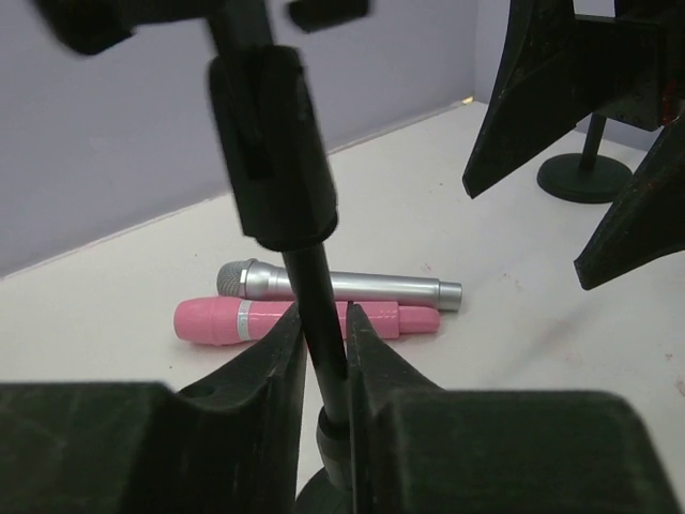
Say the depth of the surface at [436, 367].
346 millimeters
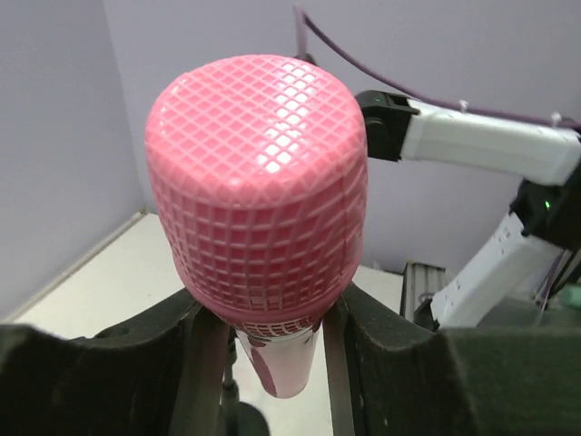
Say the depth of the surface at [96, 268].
805 millimeters
